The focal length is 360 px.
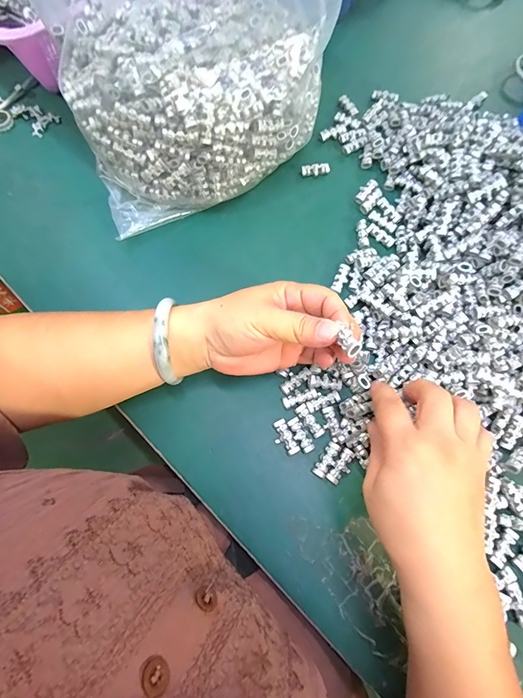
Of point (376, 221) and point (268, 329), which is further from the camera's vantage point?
point (376, 221)

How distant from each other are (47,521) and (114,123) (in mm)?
299

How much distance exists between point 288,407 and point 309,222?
0.642 ft

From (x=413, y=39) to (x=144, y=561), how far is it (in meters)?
0.634

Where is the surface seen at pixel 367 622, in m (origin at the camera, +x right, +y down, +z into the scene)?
(0.079, 0.203, 0.270)

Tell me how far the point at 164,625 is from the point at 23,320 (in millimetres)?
224

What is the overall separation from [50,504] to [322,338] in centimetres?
17.9

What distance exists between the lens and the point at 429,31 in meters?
0.471

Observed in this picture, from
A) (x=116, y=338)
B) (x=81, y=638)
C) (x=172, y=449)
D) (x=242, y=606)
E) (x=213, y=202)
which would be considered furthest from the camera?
(x=213, y=202)

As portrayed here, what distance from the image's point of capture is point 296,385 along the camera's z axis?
315mm

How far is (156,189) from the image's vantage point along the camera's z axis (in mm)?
347

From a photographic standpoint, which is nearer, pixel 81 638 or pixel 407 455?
pixel 81 638

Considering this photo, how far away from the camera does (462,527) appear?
8.25 inches

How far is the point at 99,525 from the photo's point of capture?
0.188 metres

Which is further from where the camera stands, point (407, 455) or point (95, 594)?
point (407, 455)

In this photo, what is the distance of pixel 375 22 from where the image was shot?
46.8 cm

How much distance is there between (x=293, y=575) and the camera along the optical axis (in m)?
0.279

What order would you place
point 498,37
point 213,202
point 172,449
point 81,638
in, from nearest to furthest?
1. point 81,638
2. point 172,449
3. point 213,202
4. point 498,37

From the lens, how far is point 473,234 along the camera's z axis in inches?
13.11

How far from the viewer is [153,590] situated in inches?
6.96

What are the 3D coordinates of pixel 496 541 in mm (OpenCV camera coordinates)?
(183, 150, 284)

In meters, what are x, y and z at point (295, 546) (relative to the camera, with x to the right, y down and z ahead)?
(0.027, 0.154, 0.284)

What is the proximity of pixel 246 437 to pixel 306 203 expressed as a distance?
0.819 feet
